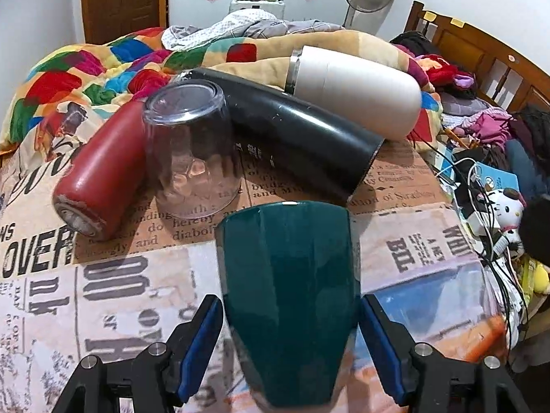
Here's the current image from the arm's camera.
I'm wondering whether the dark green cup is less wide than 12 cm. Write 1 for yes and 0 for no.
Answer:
1
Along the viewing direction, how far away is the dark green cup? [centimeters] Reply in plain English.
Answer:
Roughly 9.2 cm.
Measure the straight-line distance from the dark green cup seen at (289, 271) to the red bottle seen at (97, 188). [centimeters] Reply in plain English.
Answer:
Close to 13.6 cm.
